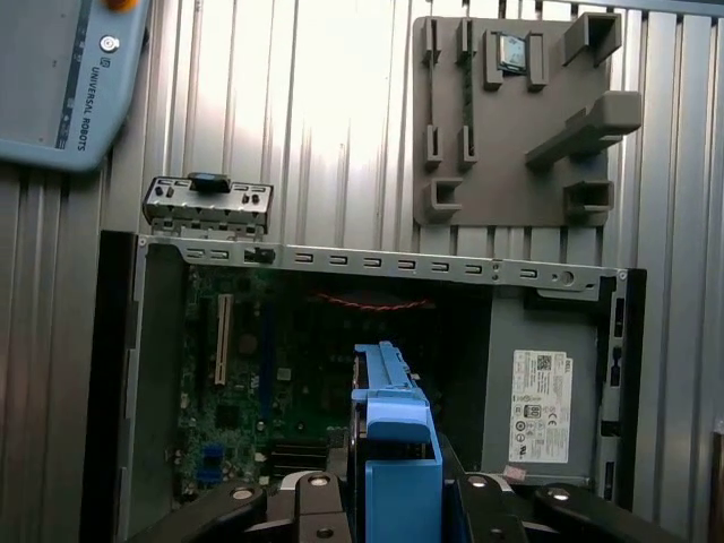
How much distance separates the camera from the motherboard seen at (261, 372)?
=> 43.6 cm
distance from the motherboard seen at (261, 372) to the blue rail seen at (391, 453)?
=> 33.3 cm
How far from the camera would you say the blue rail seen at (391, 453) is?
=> 12.3 cm
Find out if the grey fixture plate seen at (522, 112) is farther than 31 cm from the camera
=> yes
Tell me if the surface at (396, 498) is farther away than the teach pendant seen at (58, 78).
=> no
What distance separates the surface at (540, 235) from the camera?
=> 47.4 cm
